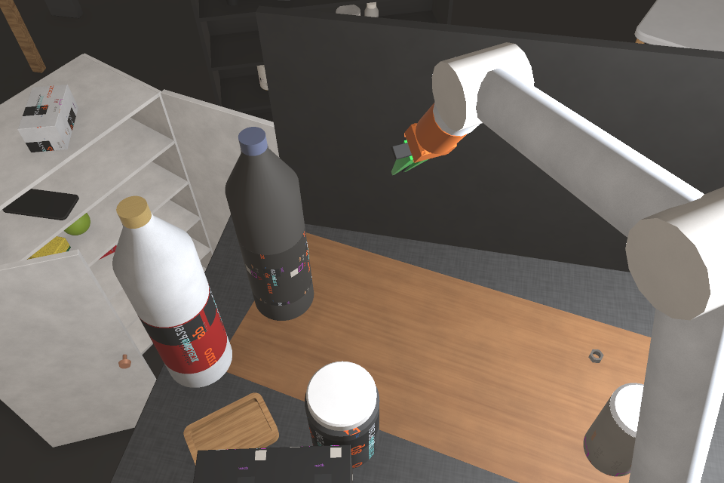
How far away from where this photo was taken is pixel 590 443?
744mm

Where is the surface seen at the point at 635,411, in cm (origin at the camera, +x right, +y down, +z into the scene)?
(29.5, 18.4, 67.3)

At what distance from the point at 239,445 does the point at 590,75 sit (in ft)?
2.507

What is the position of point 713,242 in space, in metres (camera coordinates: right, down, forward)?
(0.205, 0.001, 0.363)

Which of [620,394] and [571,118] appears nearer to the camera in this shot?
[571,118]

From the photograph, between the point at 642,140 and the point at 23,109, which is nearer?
the point at 642,140

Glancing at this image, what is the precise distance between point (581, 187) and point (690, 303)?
121mm

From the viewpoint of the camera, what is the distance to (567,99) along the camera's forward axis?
103.6 centimetres

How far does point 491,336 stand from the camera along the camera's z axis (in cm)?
87.3

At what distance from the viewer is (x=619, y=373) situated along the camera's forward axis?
2.737 ft

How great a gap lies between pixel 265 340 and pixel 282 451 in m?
0.219

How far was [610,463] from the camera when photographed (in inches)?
28.46

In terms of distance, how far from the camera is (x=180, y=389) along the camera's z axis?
83.2 cm

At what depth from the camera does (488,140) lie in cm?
113.8

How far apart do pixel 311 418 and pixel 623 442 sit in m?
0.341

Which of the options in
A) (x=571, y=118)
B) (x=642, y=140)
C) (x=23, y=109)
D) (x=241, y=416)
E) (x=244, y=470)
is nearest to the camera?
(x=571, y=118)

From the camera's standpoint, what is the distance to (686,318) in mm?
388
